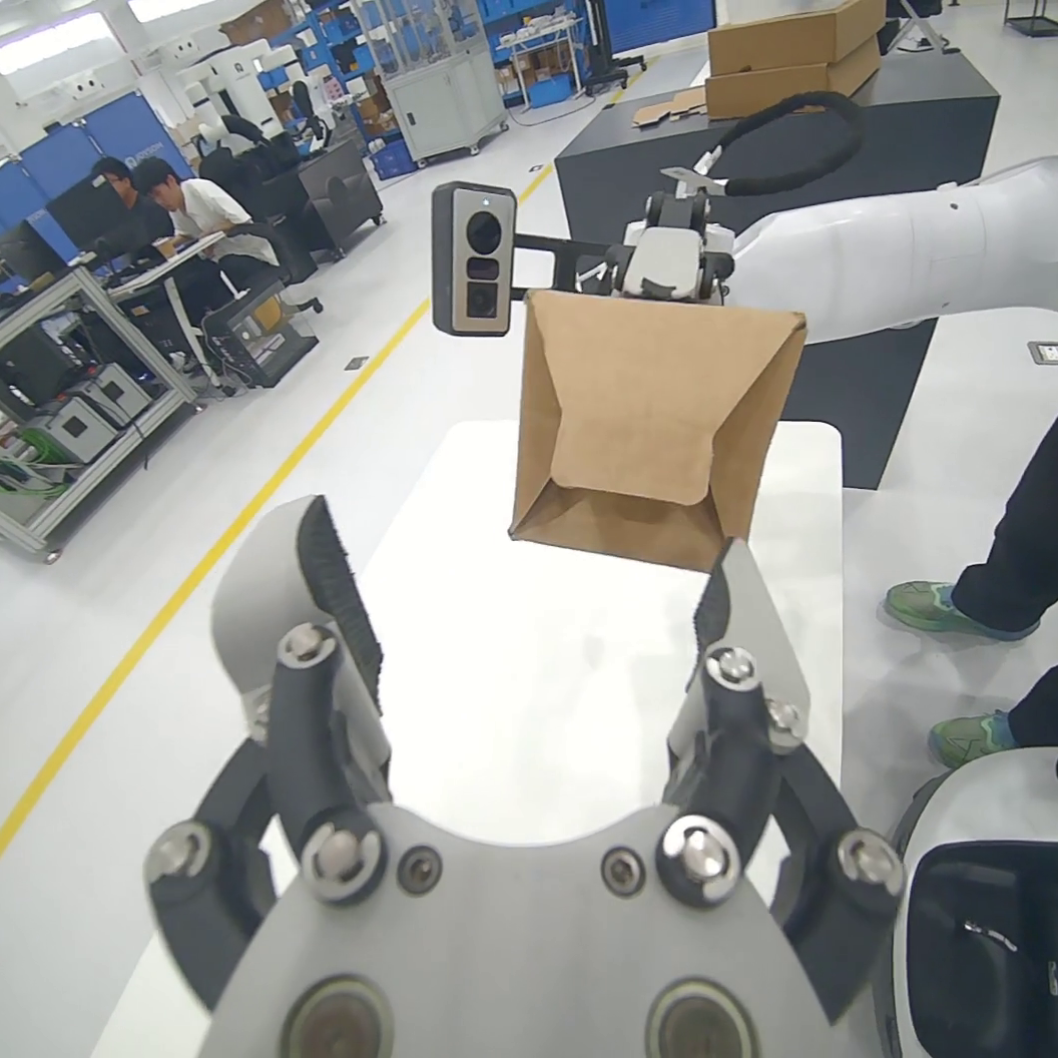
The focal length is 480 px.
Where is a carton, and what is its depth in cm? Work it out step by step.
Position in the image: (651, 409)
Opposite edges: (644, 560), (667, 302)
Size in the image = sqrt((667 - 644)^2 + (560 - 302)^2) = 259 px
Physical size ≈ 8.0 cm
Depth = focal length * physical size / size in the image = 480 * 8.0 / 259 = 14.8 cm
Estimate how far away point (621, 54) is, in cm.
529.1
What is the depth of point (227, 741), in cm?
135.9
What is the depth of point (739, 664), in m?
0.083
